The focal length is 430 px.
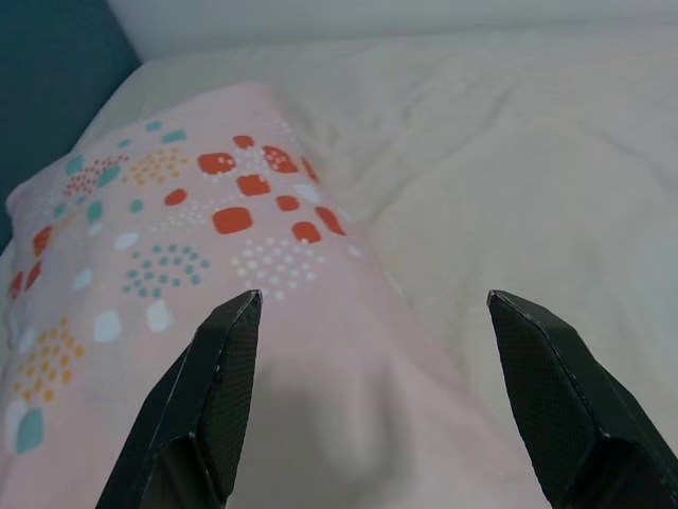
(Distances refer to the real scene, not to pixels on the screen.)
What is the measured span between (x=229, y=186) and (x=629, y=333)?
36.6cm

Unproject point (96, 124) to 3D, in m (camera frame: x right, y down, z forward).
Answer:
(-0.454, -0.238, 0.801)

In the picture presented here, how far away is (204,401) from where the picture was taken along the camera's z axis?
72 mm

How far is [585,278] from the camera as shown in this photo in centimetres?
40.6

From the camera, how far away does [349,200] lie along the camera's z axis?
0.523 m

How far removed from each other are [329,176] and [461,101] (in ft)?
0.774

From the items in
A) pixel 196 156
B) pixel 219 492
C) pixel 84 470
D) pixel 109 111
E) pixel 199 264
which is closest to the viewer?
pixel 219 492

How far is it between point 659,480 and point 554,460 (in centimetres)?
2.0

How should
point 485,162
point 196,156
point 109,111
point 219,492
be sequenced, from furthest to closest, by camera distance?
point 109,111
point 485,162
point 196,156
point 219,492

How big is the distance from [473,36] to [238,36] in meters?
0.449

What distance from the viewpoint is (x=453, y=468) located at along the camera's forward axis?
0.229 meters

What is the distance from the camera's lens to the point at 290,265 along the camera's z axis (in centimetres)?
30.4

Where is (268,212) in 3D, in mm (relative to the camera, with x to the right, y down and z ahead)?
(-55, -30, 339)

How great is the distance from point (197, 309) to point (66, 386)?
89mm

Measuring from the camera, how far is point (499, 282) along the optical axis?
1.365 feet

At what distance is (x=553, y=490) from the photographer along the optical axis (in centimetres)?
8.0

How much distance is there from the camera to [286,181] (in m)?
0.376

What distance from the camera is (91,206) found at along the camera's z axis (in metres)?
0.367

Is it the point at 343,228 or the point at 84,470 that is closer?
the point at 84,470

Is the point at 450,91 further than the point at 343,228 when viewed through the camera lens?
Yes

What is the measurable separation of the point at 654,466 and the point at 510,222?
0.428 m

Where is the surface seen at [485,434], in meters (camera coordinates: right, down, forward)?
(0.089, 0.110, 0.255)

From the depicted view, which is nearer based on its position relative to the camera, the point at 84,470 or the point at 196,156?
the point at 84,470
